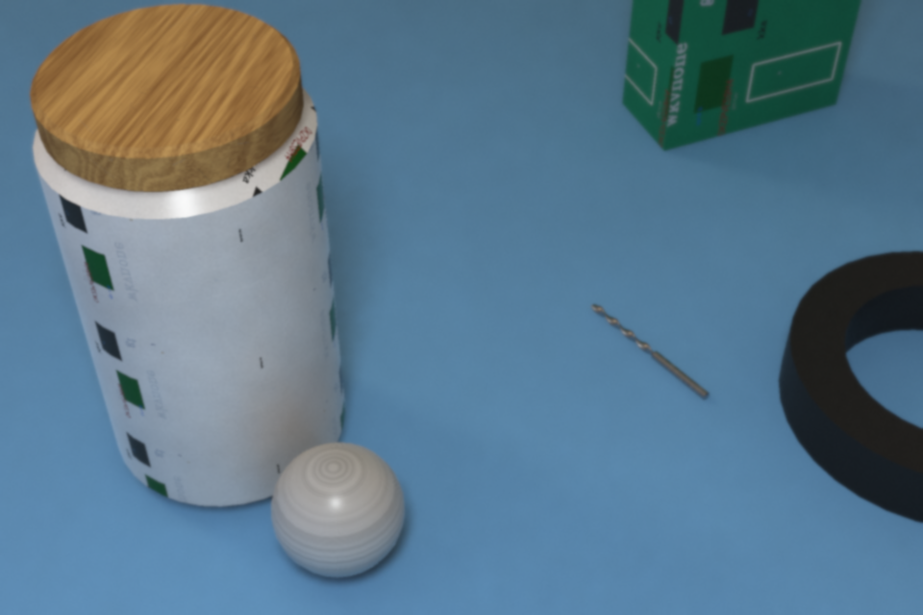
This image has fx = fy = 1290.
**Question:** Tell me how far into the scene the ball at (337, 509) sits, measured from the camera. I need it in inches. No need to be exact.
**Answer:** 15in

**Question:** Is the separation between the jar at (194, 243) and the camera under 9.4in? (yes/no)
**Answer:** no

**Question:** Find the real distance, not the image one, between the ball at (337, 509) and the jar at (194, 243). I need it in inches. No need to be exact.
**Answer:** 4in

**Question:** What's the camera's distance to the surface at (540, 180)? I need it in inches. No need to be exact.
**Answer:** 22in

